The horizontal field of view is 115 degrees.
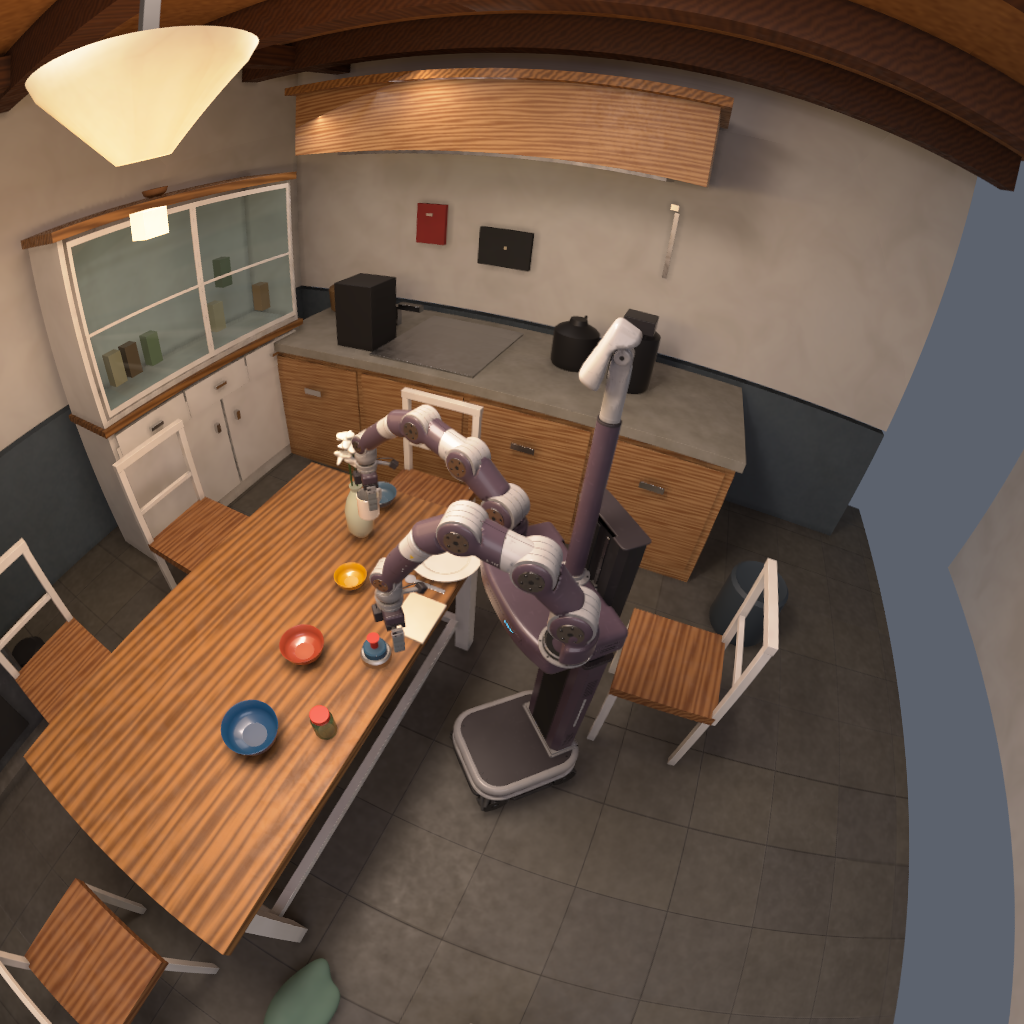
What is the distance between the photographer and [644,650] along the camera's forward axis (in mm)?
2011

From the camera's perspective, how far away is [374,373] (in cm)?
293.2

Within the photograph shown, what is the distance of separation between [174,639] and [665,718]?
2.15 m

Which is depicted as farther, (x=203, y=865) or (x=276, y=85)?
(x=276, y=85)

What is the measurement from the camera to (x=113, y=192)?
76.19 inches

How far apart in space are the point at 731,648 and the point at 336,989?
253.5 cm

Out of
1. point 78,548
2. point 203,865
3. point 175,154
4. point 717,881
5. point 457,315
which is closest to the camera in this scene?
point 203,865

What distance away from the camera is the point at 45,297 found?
1.63 meters

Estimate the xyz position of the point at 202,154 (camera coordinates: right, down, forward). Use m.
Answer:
(-2.072, -2.393, 2.388)

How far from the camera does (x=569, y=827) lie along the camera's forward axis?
1838 millimetres

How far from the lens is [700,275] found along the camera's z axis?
2.83m

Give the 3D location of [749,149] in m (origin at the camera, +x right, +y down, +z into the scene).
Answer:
(1.386, -2.115, 2.233)

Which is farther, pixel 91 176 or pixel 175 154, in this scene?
pixel 175 154

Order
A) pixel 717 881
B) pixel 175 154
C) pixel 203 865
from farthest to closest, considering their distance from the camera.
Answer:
pixel 175 154, pixel 717 881, pixel 203 865

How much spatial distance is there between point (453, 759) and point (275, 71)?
4.21 m

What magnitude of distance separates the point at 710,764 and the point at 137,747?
232.3cm

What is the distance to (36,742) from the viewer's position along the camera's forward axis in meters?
1.04

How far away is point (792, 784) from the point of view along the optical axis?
1982 millimetres

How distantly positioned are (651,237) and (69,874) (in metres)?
4.60

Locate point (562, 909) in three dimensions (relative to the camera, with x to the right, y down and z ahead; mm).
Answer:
(196, 1541, 1559)

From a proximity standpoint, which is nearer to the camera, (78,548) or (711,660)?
(711,660)

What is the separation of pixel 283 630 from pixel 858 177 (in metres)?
3.68

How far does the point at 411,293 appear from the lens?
3.63 meters
